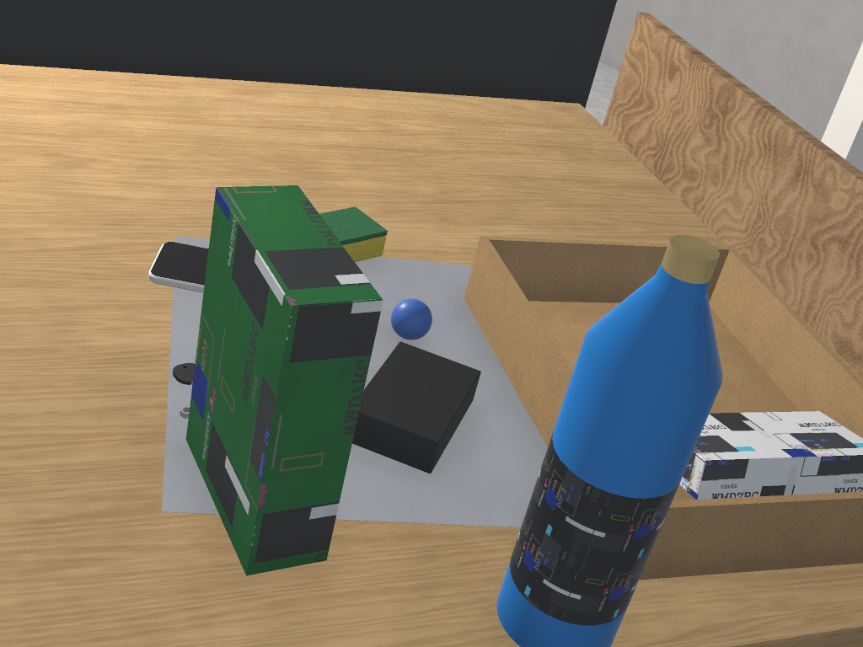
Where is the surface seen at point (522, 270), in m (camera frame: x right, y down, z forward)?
(0.094, -0.054, 1.178)

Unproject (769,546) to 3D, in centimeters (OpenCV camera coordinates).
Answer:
(26.8, 17.7, 90.3)

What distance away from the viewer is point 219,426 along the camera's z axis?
0.83 m

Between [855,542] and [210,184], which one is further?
[210,184]

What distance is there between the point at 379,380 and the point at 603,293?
0.35 metres

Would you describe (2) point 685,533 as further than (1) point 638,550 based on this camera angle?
Yes

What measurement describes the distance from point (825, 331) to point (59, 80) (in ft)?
3.26

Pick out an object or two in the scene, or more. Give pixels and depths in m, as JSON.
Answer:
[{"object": "ball", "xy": [411, 318], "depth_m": 1.072}]

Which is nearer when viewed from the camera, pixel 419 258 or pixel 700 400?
pixel 700 400

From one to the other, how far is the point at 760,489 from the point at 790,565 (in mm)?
66

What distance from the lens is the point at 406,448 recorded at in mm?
930

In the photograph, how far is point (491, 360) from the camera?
1097mm

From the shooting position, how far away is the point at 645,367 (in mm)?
670

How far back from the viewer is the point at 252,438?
0.76 metres

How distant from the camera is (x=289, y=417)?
0.73m

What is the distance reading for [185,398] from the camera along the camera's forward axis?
0.95 meters

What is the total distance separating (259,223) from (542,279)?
1.616 ft

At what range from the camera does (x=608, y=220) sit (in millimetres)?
1423
